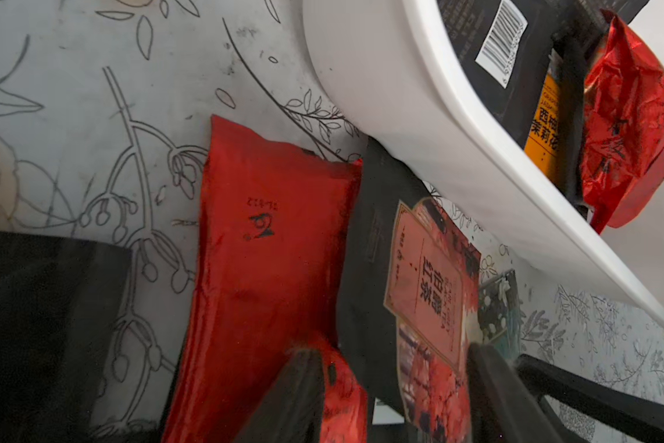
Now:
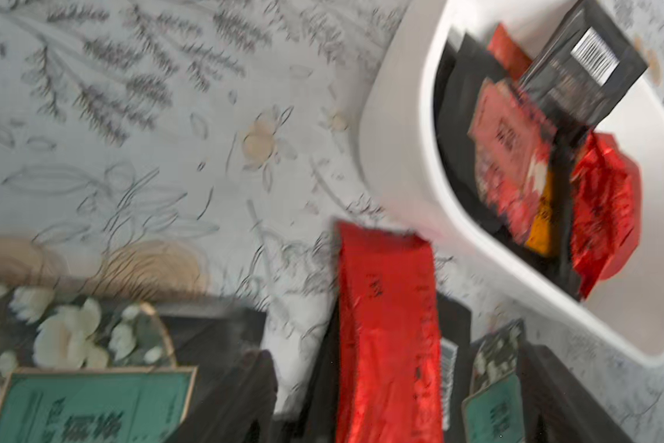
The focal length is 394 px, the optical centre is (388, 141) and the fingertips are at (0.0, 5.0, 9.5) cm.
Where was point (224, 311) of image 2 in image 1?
[47, 246]
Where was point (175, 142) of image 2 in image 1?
out of view
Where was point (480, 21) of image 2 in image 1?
out of view
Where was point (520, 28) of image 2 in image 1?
out of view
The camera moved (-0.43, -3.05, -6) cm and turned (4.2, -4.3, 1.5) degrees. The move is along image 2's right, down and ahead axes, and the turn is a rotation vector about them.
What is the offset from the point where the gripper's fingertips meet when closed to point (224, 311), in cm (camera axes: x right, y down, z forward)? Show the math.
Same point in image 1: (47, 246)
Lens distortion: small
Without the rotation = (47, 246) rotated by (-4.2, 4.3, -1.5) degrees = (92, 279)
Shift in x = 92 − 224 = -132 px
Pixels from centre = 92 − 388 = -296 px
Depth = (focal length × move right − pixels from centre × move ahead) ÷ shift = (394 × (-0.43) − (-296) × (-6)) ÷ (-132) = (-169.42 − 1776) ÷ (-132) = -1945.42 ÷ (-132) = 14.7 cm
Right of the camera ≈ -6.2 cm
Down from the camera ≈ 6.0 cm
Offset = (right, down, depth) − fingertips = (-6.2, 6.0, 14.7) − (0.0, 5.0, 9.5) = (-6.2, 1.0, 5.2) cm
Between the fingers? no
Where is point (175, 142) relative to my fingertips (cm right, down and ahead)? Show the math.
Same point in image 1: out of view, so can't triangulate
Depth ≈ 14.8 cm
Right of the camera = (x − centre x) × depth ÷ focal length = (175 − 388) × 14.8 ÷ 394 = -8.0 cm
Down from the camera = (y − centre y) × depth ÷ focal length = (142 − 141) × 14.8 ÷ 394 = 0.0 cm
Offset = (right, down, depth) − fingertips = (-8.0, 0.0, 14.8) − (0.0, 5.0, 9.5) = (-8.0, -5.0, 5.3) cm
Between the fingers? no
